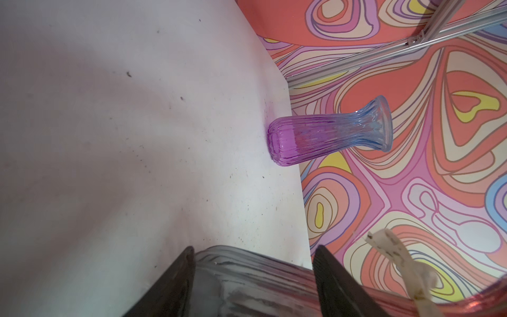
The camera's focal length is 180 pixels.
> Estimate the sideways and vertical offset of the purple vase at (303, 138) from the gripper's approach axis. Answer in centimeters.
You'd move 10.5 centimetres right and 4.7 centimetres down.
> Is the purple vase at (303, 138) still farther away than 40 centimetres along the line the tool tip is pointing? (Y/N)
N
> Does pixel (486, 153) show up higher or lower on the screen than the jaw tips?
In the camera image, pixel (486, 153) appears higher than the jaw tips.
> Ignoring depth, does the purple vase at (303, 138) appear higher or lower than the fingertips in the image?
In the image, the purple vase at (303, 138) appears higher than the fingertips.
